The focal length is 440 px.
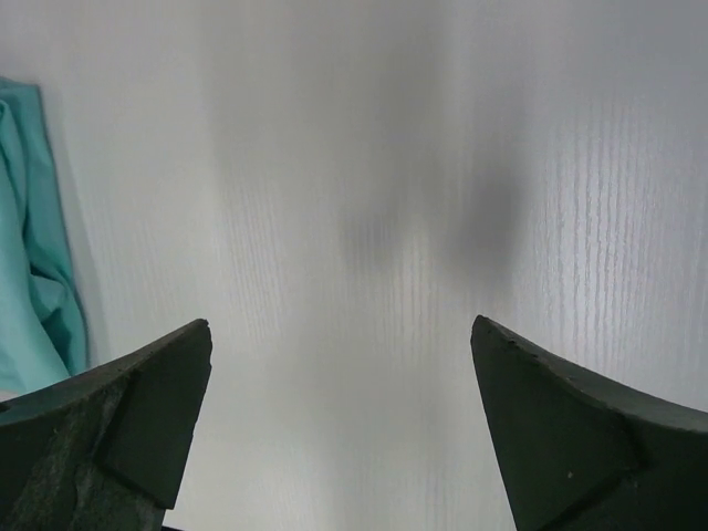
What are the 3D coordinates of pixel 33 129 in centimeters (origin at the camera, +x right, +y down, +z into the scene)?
(-19.1, -8.3, 25.6)

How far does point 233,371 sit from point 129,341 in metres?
0.080

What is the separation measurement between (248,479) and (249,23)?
27.8 centimetres

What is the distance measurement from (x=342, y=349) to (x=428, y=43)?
0.525ft

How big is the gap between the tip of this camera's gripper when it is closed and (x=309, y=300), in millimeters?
96

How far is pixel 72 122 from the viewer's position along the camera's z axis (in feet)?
0.848

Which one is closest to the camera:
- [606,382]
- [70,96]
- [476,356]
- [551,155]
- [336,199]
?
[606,382]

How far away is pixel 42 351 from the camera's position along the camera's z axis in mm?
284

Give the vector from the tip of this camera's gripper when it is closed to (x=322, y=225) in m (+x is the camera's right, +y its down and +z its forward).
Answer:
(-0.013, -0.043, 0.080)

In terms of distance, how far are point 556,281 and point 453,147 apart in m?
0.080

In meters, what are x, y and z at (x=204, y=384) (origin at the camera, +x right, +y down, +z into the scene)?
(-0.048, 0.037, 0.140)

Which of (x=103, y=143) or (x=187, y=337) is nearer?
(x=187, y=337)

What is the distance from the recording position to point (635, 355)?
0.202m

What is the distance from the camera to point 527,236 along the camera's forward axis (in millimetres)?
202

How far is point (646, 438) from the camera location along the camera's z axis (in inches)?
2.52

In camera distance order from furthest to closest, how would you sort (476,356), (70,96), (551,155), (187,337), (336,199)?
(70,96), (336,199), (551,155), (476,356), (187,337)

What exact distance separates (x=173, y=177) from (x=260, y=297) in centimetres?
8.5

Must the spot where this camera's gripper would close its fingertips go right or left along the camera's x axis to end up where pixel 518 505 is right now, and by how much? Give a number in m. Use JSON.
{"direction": "right", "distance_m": 0.046}

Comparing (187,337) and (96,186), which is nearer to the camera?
(187,337)

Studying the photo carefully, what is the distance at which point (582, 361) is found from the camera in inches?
8.23

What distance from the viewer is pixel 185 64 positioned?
228mm

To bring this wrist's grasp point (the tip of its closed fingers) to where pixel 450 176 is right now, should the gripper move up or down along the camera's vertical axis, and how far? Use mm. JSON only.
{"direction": "up", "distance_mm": 64}

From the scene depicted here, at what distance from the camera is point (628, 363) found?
0.203 m

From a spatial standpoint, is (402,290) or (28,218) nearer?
(402,290)

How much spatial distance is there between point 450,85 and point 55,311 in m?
0.281

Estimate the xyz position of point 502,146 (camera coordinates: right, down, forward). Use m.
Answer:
(0.067, -0.055, 0.195)

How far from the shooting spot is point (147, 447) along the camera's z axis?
0.100m
